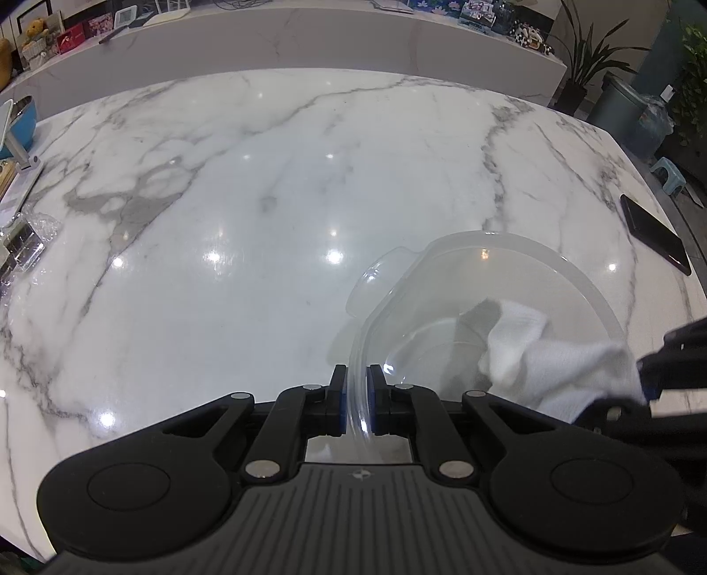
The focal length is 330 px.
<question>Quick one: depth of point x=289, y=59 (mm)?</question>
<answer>The depth is 1079 mm.</answer>
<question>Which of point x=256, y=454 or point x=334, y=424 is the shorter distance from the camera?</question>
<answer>Point x=256, y=454, by the look of it.</answer>
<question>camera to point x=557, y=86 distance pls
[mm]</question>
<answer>1168 mm or so.</answer>
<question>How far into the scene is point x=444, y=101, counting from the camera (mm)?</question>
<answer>379 mm from the camera.</answer>
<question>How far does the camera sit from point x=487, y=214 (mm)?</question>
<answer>About 282 mm.</answer>
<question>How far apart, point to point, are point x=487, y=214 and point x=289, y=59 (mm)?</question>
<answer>1261 mm or so.</answer>
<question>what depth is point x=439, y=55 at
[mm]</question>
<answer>Roughly 1094 mm.</answer>
